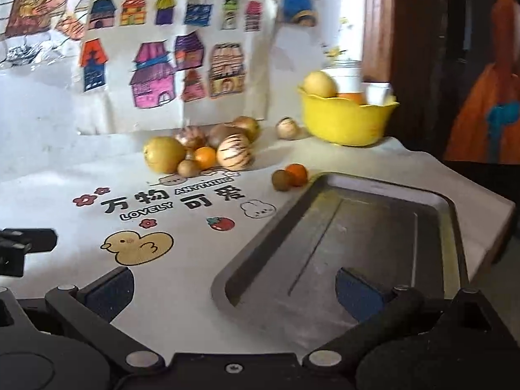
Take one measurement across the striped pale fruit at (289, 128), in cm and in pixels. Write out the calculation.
Physical span ~ 5.7 cm
Opposite edges: (275, 128), (303, 128)
Span in the image = 303 - 275 = 28 px
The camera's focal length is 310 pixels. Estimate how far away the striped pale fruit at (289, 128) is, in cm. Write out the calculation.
Depth = focal length * physical span / span in the image = 310 * 5.7 / 28 = 63.1 cm
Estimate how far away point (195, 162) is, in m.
0.441
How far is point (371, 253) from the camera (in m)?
0.290
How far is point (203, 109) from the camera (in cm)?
55.1
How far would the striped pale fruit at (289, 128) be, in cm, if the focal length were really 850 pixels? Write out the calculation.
Depth = focal length * physical span / span in the image = 850 * 5.7 / 28 = 173.0 cm
